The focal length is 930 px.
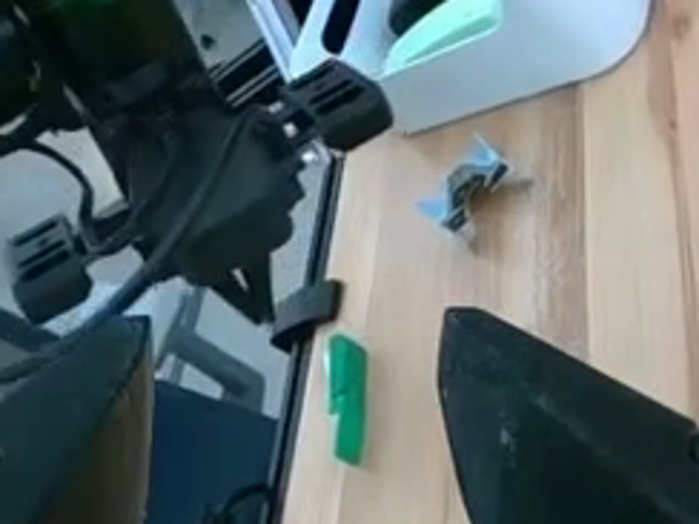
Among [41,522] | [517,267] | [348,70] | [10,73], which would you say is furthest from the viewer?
[517,267]

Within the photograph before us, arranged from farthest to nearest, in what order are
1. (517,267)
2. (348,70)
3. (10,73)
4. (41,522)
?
(517,267), (348,70), (10,73), (41,522)

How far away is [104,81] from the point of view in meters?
0.333

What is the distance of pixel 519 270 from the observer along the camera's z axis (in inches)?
18.01

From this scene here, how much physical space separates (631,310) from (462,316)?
30.8cm

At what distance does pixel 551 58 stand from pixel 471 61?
1.61 inches

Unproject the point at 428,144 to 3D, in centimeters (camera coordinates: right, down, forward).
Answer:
(4.5, -7.1, 56.5)

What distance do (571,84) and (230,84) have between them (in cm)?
39.0

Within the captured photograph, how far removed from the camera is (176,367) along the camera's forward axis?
1256 mm

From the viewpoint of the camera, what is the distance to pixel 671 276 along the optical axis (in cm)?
39.2

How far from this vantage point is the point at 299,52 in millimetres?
579

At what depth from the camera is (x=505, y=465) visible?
92 millimetres

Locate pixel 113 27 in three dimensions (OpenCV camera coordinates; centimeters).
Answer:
(-8.7, -8.6, 32.6)

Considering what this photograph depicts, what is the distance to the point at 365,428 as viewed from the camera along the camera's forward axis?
48.5cm

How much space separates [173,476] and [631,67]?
0.857 meters

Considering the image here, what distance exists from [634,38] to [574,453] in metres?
0.427

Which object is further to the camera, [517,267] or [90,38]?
[517,267]

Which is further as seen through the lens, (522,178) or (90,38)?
(522,178)

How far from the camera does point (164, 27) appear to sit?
338 mm

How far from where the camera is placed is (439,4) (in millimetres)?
564

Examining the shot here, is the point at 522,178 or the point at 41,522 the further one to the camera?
the point at 522,178

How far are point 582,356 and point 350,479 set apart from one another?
0.448 ft

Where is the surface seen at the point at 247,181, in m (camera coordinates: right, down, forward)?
(-0.038, -0.029, 0.336)
